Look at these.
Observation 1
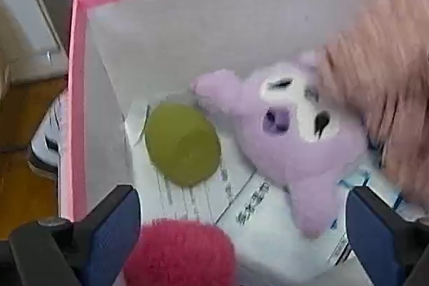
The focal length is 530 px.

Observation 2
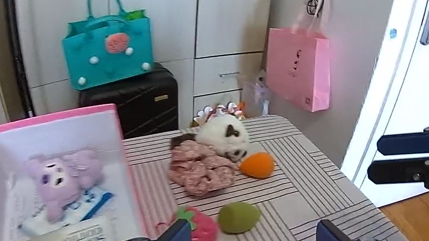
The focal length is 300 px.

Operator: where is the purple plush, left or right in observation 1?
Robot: right
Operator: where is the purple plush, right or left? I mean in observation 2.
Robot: left
